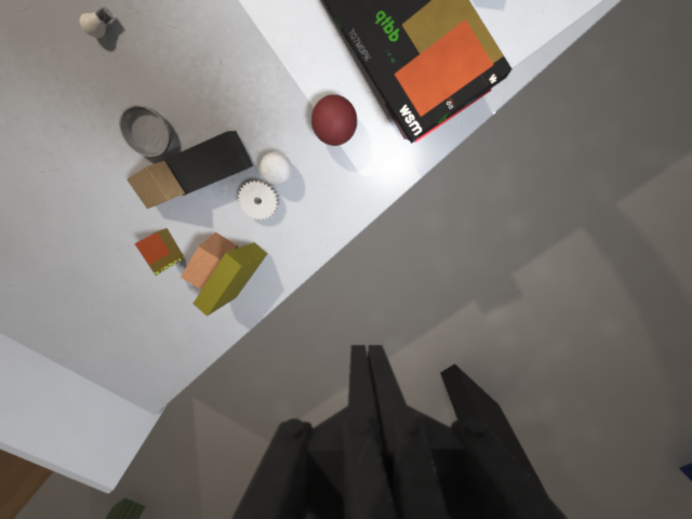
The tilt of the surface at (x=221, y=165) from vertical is 90°.
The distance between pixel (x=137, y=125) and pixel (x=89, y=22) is 10.6cm.
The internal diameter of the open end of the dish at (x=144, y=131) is 5.7cm.
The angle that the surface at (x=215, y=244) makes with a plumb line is 0°.
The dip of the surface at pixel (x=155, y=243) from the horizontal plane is 68°.
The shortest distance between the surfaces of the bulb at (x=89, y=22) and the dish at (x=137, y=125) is 7.2cm.
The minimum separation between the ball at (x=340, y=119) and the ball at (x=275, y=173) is 4.9cm.
